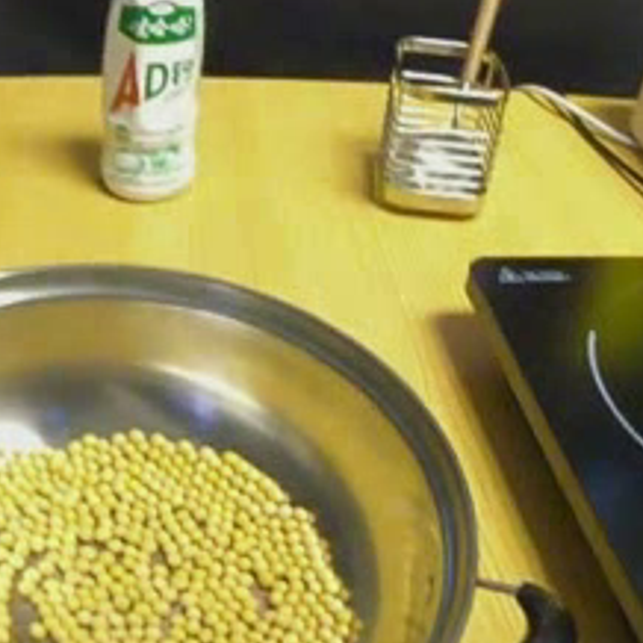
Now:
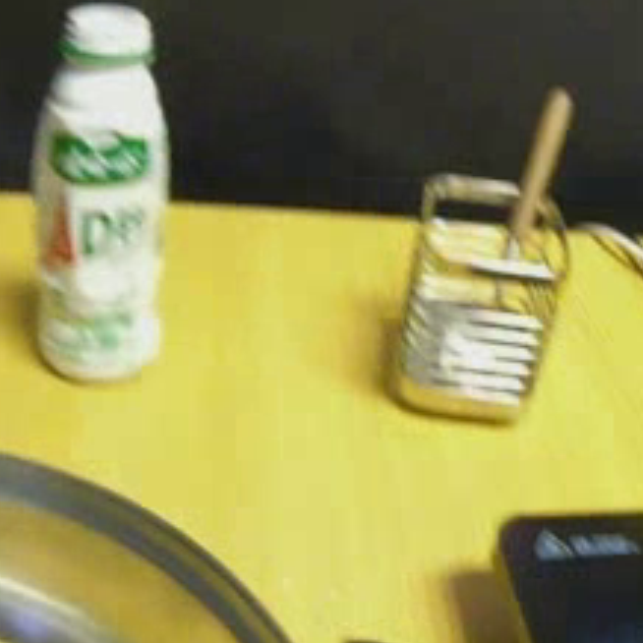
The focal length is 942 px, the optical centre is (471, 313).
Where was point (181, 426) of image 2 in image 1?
[218, 228]
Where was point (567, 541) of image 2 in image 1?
[519, 273]
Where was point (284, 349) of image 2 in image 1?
[289, 175]
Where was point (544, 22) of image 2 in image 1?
out of view
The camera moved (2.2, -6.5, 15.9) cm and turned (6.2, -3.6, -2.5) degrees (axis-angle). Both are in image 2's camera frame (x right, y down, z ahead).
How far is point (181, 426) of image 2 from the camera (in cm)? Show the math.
Match in image 1: (218, 228)
Lens distortion: too large to triangulate
Depth by eye ~ 45.1 cm
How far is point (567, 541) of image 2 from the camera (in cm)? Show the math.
Match in image 1: (519, 273)
Lens distortion: too large to triangulate
Depth by eye ~ 34.8 cm
